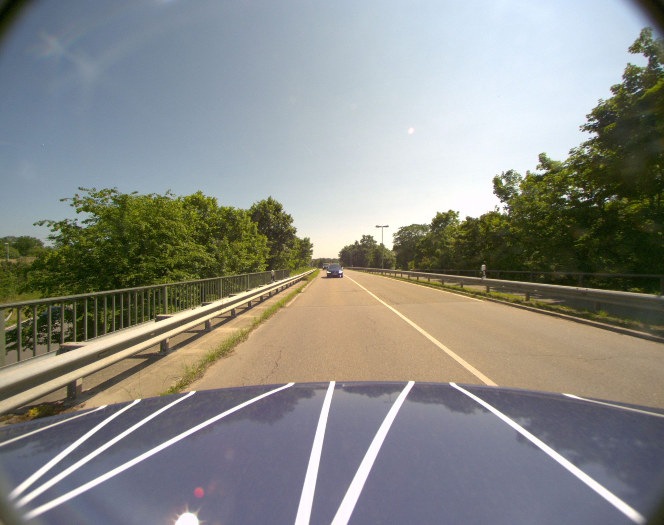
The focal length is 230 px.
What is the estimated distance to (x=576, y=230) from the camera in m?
10.2

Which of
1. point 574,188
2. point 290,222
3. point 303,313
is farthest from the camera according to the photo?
point 290,222

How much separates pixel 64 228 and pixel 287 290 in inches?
404

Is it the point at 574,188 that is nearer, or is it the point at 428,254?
the point at 574,188

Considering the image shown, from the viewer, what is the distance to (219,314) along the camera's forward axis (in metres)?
5.09

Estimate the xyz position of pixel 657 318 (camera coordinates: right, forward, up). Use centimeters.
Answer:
(620, 445, -102)

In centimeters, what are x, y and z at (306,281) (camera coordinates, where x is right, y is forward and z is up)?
(-240, 2067, -144)

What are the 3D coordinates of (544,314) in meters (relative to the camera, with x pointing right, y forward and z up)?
(6.03, 6.65, -1.40)

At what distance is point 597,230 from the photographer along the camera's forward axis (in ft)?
37.4

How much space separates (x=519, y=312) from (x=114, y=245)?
54.0ft

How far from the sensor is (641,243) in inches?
340

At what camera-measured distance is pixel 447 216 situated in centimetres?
2998

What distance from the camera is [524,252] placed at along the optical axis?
1431 centimetres

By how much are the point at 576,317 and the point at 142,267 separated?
1515 centimetres

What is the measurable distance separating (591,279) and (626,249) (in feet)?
5.23

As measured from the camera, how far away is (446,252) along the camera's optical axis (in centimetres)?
2408

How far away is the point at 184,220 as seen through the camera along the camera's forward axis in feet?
46.1

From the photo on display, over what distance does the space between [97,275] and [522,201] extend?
21625 mm

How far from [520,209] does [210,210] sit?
1836cm

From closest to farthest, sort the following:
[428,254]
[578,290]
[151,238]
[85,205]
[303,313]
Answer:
[303,313] → [85,205] → [151,238] → [578,290] → [428,254]

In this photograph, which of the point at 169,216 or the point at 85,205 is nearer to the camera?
the point at 85,205

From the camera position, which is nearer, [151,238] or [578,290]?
[151,238]

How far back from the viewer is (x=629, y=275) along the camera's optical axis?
9.09 metres
